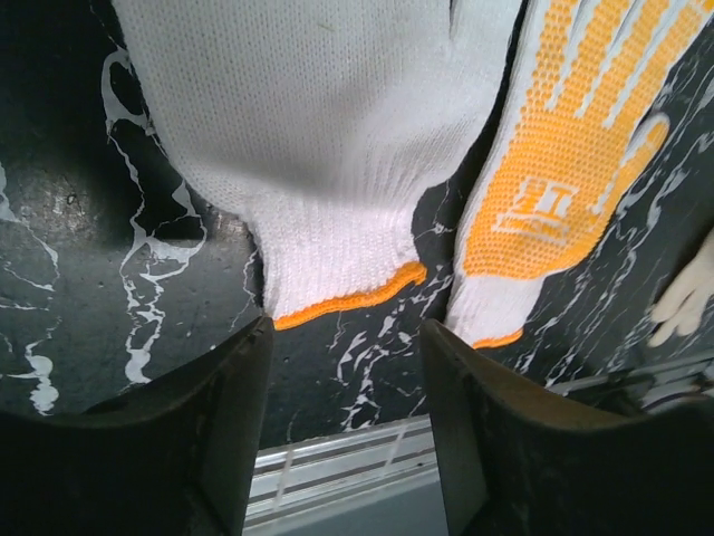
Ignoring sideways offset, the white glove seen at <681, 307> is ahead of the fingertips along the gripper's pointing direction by 168 mm.
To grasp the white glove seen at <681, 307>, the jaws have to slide right.
